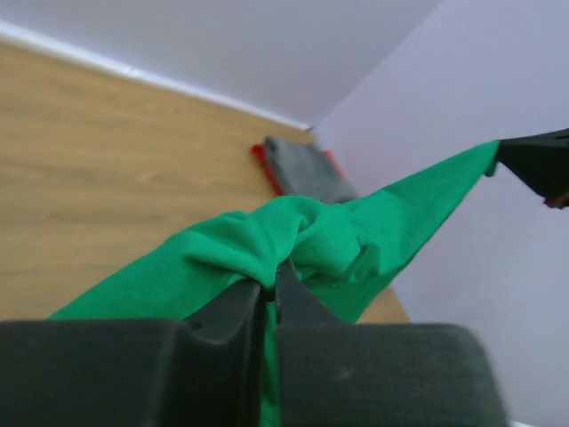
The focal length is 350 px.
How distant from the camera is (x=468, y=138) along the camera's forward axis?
0.77m

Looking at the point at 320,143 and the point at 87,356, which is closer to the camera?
the point at 87,356

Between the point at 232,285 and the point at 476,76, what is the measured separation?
0.86 meters

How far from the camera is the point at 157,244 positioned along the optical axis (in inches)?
19.43

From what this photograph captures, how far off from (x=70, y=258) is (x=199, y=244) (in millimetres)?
365

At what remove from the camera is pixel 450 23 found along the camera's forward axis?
2.637 feet

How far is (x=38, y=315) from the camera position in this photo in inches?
13.94

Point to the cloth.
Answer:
[356, 249]

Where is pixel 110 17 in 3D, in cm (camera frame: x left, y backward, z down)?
(29.1, -56.9, -33.1)

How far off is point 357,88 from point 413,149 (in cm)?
25.1

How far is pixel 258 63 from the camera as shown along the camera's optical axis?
77.3 cm

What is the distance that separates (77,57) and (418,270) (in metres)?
0.83

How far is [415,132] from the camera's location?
859mm

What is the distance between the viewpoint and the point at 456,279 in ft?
2.58

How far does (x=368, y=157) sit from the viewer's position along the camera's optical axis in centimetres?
94.7

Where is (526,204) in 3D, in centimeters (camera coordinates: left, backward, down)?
(-48.6, -69.8, -2.8)

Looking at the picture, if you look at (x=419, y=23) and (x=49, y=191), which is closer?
(x=49, y=191)
